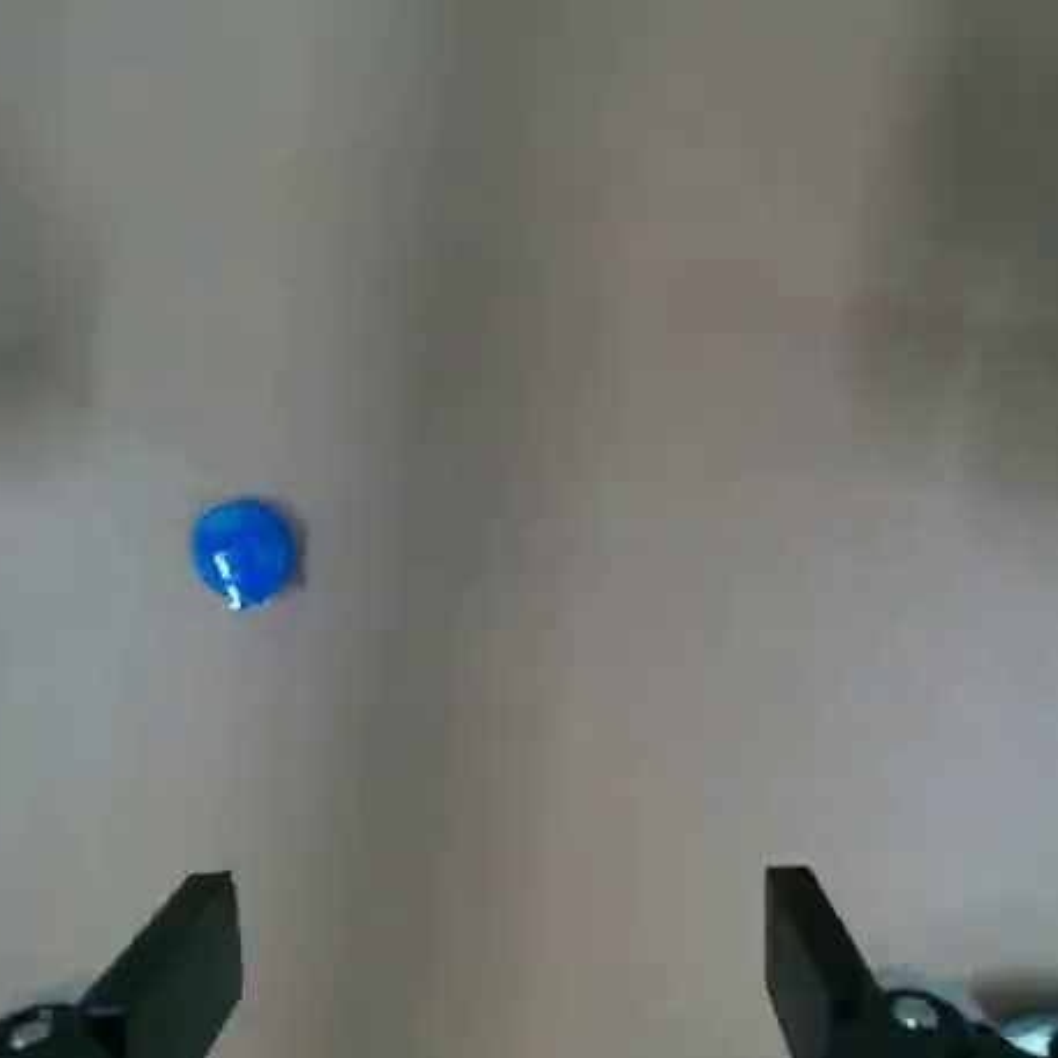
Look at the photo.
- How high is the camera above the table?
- The camera is at 55.5 centimetres.
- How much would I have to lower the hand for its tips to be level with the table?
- The drop is 40.8 centimetres.
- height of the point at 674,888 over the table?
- Its height is 0.0 centimetres.
